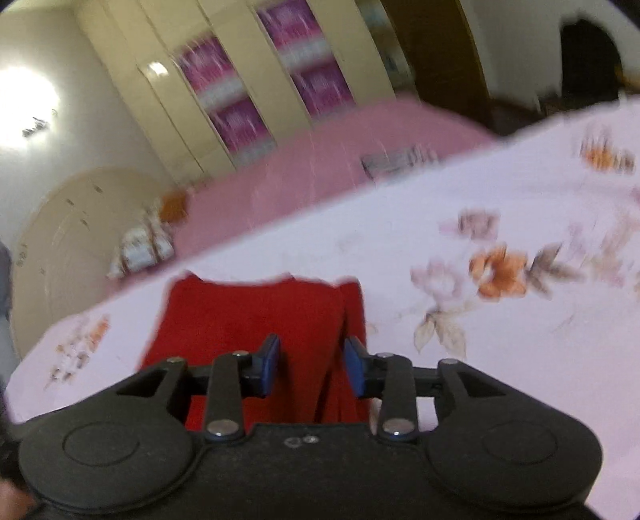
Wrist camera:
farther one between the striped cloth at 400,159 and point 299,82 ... Point 299,82
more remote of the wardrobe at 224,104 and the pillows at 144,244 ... The wardrobe
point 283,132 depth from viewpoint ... 7.5 feet
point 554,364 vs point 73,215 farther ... Point 73,215
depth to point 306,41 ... 5.8 feet
